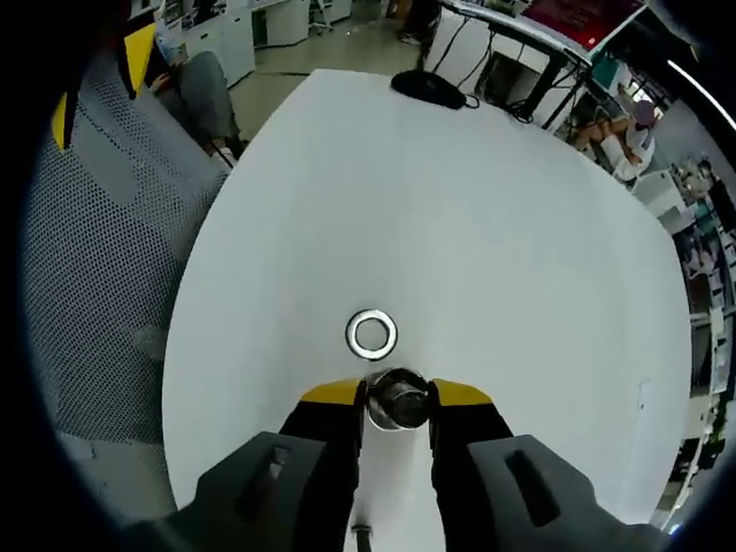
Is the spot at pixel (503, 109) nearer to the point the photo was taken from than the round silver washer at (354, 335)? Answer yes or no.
no

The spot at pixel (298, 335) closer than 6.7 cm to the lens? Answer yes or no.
no

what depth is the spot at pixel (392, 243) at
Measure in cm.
19.6 cm

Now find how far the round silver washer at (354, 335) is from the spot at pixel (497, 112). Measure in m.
0.421 m

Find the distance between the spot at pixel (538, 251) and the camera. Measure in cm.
22.0 cm

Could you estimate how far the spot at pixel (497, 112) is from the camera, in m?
0.319 m

